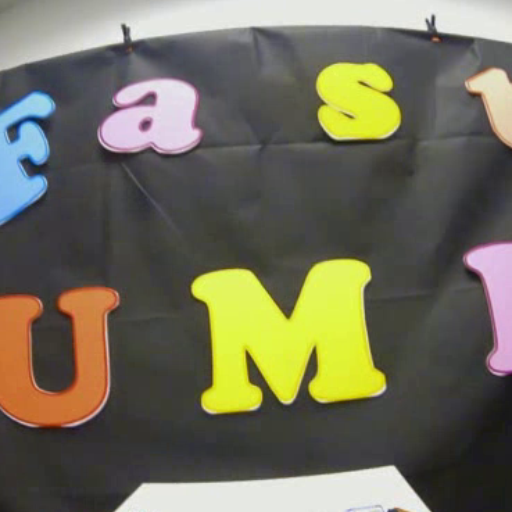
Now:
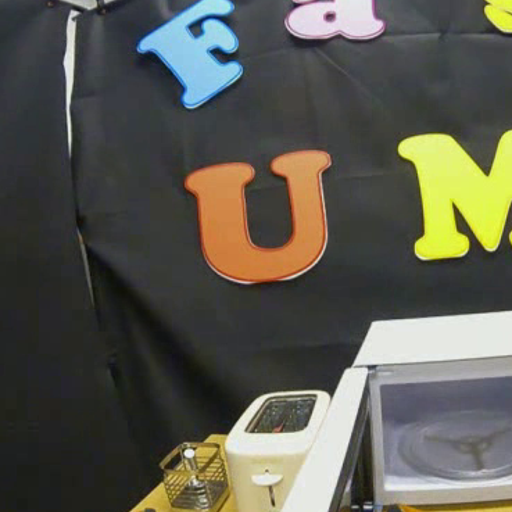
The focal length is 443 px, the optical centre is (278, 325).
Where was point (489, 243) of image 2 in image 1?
[284, 395]
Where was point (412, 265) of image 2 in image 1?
[199, 418]
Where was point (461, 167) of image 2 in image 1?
[259, 309]
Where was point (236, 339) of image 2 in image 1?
[22, 478]
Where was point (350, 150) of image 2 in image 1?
[141, 287]
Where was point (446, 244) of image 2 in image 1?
[235, 397]
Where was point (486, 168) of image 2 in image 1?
[287, 309]
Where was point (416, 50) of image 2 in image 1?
[230, 166]
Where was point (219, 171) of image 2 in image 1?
[9, 303]
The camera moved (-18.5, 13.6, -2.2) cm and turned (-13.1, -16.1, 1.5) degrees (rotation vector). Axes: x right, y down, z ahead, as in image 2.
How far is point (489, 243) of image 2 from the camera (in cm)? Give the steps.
Same point in image 1: (284, 395)
Lens distortion: too large to triangulate
Estimated depth ≈ 80.5 cm
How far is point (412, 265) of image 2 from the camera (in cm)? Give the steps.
Same point in image 1: (199, 418)
Lens distortion: too large to triangulate
Estimated depth ≈ 84.4 cm
